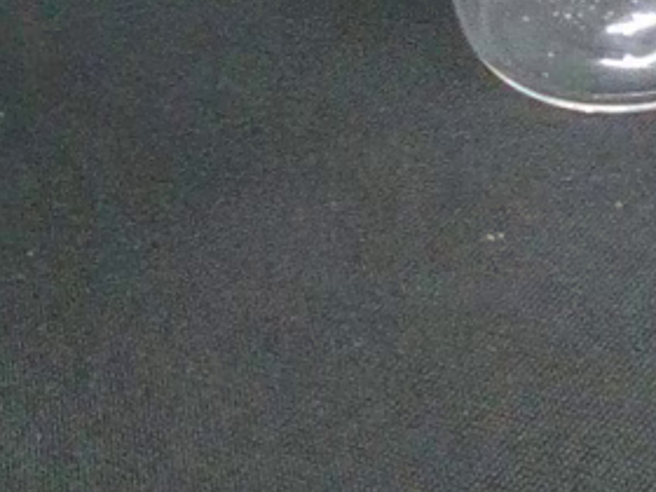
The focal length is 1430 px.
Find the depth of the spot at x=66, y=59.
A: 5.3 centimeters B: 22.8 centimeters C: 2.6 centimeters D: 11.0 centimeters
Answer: B: 22.8 centimeters
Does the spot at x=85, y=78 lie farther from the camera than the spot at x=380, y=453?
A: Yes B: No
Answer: A: Yes
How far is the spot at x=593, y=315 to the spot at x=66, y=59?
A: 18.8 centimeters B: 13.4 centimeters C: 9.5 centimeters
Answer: C: 9.5 centimeters
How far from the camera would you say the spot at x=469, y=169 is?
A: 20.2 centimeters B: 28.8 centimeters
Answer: A: 20.2 centimeters
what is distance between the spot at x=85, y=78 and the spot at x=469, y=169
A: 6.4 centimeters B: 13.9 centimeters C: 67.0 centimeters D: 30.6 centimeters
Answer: A: 6.4 centimeters
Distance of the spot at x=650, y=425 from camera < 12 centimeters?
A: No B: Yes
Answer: A: No
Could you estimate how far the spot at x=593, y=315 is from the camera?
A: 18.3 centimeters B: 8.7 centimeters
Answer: A: 18.3 centimeters
